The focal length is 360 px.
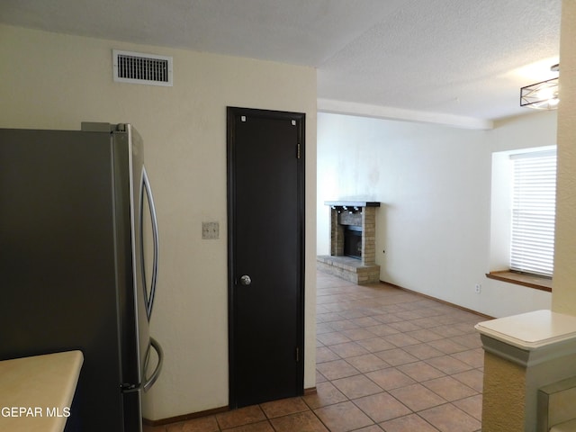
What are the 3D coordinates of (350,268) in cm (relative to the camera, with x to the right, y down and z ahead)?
(116, 97, 658)

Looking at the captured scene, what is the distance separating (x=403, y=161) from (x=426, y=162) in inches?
18.8

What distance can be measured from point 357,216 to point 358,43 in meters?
4.96

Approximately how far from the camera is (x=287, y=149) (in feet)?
8.50

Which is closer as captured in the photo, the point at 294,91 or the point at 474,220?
the point at 294,91

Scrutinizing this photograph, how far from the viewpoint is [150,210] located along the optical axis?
1767 millimetres

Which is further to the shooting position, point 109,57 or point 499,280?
point 499,280

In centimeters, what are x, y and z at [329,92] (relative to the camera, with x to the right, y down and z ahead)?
(40, -118, 339)

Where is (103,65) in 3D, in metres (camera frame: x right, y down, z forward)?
(-1.10, -0.90, 2.12)

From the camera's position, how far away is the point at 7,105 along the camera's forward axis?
197 centimetres

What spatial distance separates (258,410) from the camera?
254 centimetres

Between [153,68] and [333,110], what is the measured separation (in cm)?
197

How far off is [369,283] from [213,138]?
15.9 feet

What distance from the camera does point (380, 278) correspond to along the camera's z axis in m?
6.56

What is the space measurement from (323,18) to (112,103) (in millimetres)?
1332

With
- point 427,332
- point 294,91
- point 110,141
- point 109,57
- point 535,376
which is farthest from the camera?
point 427,332

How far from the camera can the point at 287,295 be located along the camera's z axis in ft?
8.69

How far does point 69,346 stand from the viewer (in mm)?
1401

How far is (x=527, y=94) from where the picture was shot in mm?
2617

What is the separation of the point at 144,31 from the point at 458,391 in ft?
11.1

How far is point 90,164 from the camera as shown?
4.61ft

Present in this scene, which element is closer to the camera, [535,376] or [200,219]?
[535,376]

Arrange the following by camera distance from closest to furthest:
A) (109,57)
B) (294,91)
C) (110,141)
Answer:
(110,141) → (109,57) → (294,91)
